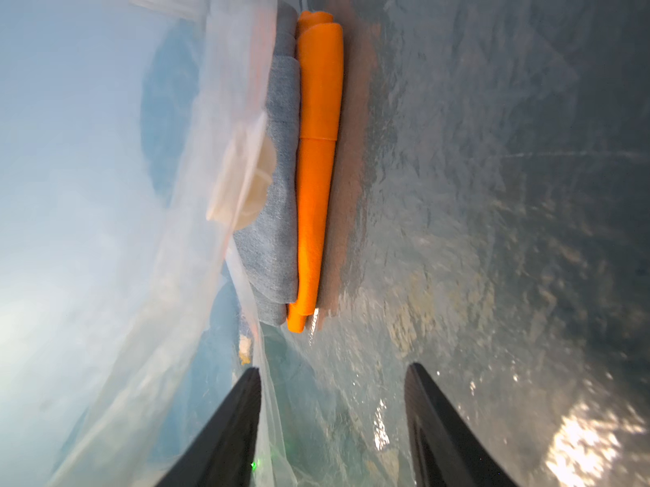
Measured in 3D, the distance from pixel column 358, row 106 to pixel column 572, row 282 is 5.9 inches.
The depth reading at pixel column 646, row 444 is 3.1 inches.
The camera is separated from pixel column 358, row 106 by 7.4 inches.
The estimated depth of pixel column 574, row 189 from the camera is 3.4 inches.
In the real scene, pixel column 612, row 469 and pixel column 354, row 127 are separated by 7.4 inches, point to point.
